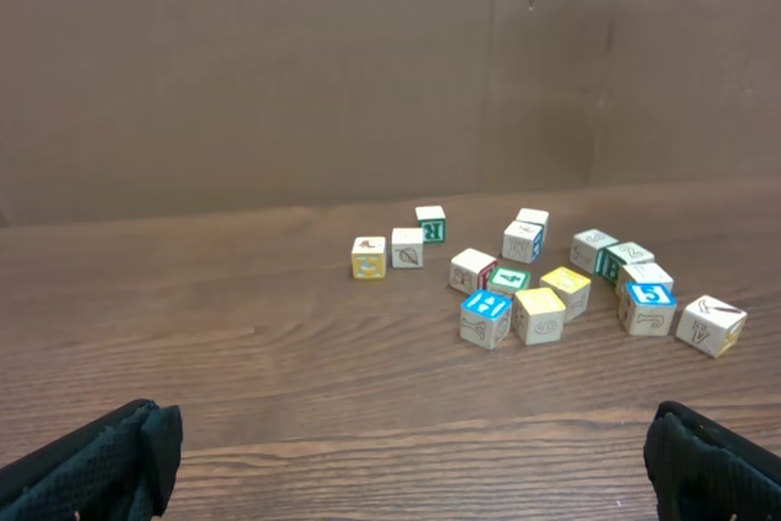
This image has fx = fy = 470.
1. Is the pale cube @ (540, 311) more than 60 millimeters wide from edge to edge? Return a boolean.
false
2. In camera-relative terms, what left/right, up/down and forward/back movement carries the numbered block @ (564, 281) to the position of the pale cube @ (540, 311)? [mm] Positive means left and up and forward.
31, -21, -34
